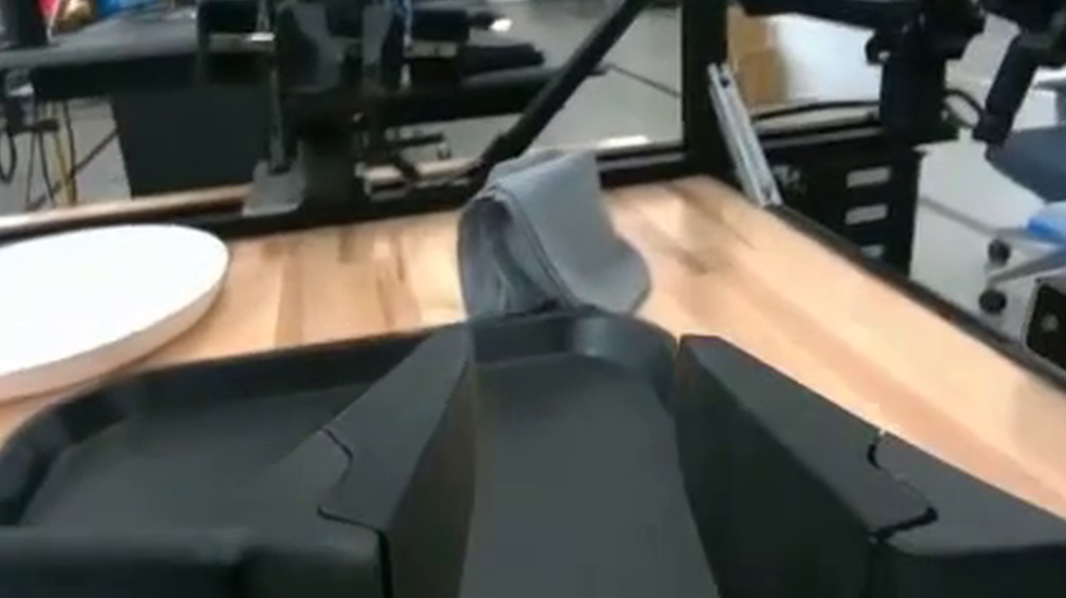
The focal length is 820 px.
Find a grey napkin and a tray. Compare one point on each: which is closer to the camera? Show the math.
Grey napkin: pixel (541, 251), depth ≈ 54.2 cm
Tray: pixel (137, 455), depth ≈ 42.3 cm
Comparison: 42.3 < 54.2
Closer: tray
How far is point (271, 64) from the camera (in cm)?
58.1
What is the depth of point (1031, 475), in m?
0.362
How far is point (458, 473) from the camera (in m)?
0.088
